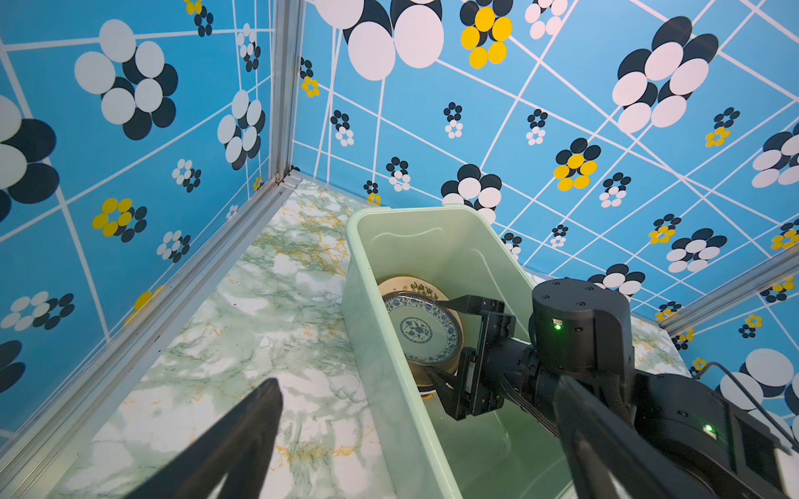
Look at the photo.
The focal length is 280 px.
the mint-green plastic bin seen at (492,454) alignment move from the tool axis	right: 12.2 centimeters, then down: 39.0 centimeters
the mint-green plastic bin approach-axis distance ahead of gripper	17.8 centimeters
the blue-green patterned plate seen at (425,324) lateral side relative to the gripper	right
remaining stroke from the fingertips to the blue-green patterned plate	30.1 centimeters
